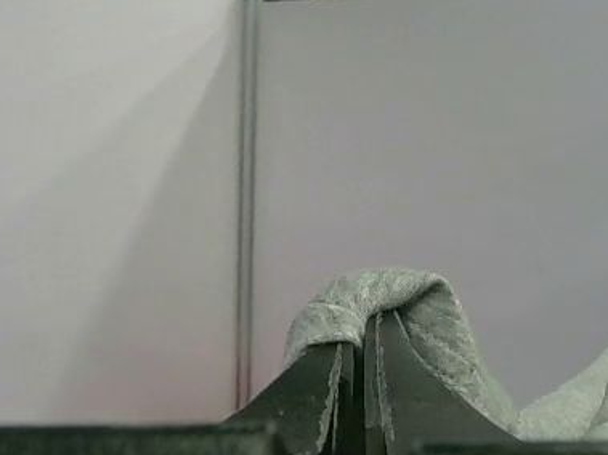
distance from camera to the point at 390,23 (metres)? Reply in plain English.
1.036 metres from the camera.
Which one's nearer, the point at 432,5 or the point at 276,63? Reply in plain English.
The point at 432,5 is the nearer one.
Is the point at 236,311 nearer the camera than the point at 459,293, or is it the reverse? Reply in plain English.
Closer: the point at 459,293
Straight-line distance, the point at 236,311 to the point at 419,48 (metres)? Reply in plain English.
It comes to 0.616 metres.
